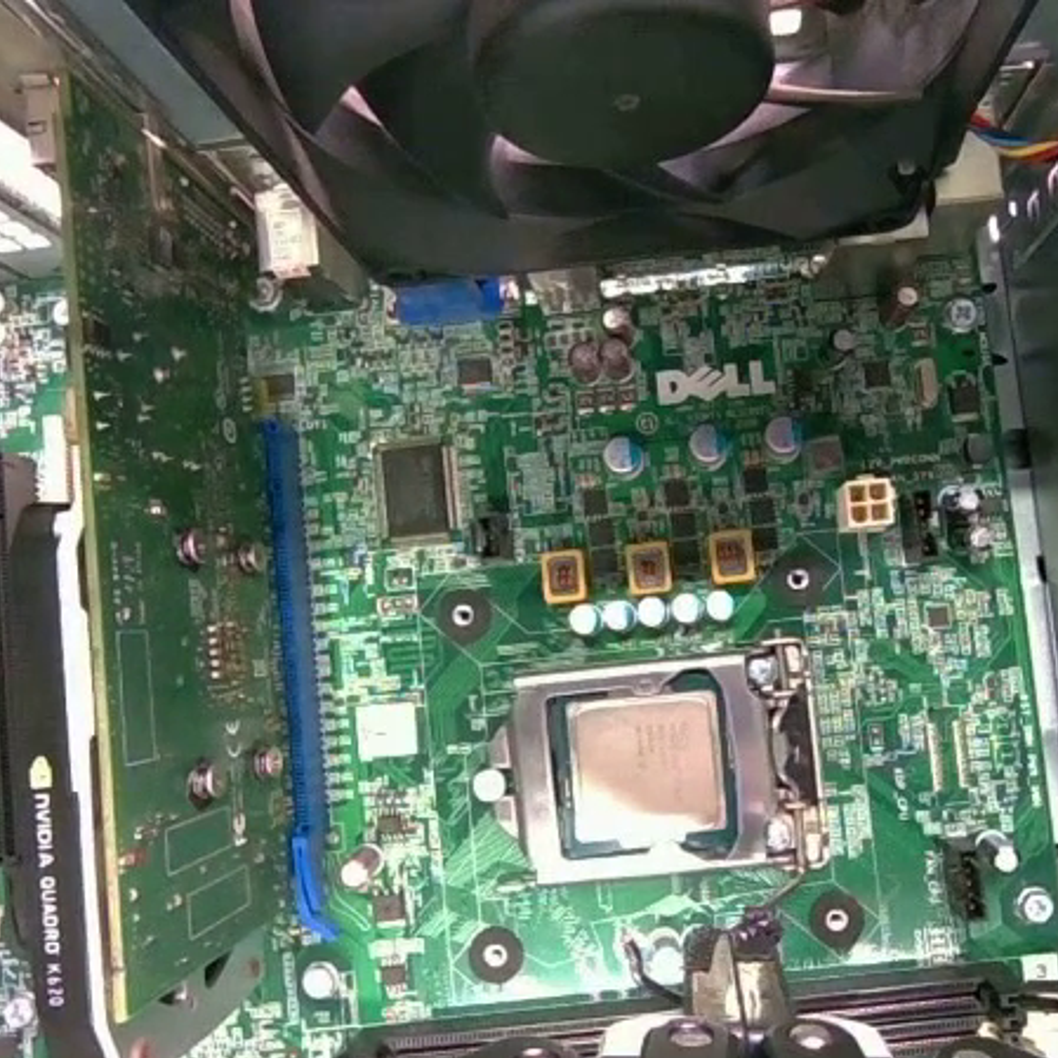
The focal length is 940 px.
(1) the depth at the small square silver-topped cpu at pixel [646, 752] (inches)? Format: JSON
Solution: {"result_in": 7.9}
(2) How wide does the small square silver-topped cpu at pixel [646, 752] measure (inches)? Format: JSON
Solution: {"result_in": 1.3}
